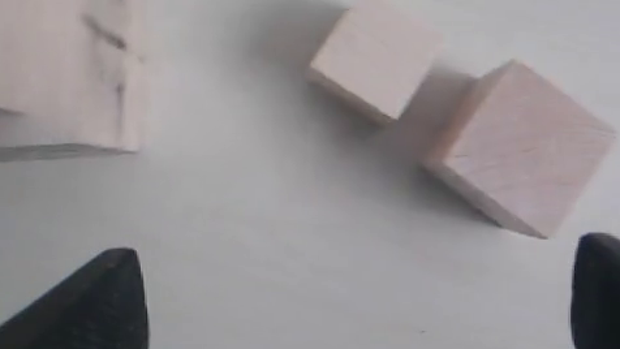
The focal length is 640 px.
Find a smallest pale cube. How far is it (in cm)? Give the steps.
Pixel: (377, 56)
Edge pixels: (333, 30), (418, 85)
Span in the image = √((418 - 333)² + (85 - 30)²) = 101 px
Real span ≈ 4.0 cm
Depth = focal length · real span / span in the image = 640 · 4.0 / 101 = 25.3 cm
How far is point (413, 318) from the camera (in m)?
0.279
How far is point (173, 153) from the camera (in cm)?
28.2
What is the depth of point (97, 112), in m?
0.214
